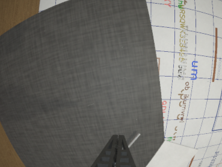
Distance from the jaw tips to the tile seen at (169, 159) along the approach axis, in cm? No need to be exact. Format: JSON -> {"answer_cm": 10}
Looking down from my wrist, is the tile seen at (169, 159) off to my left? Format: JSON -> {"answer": false}
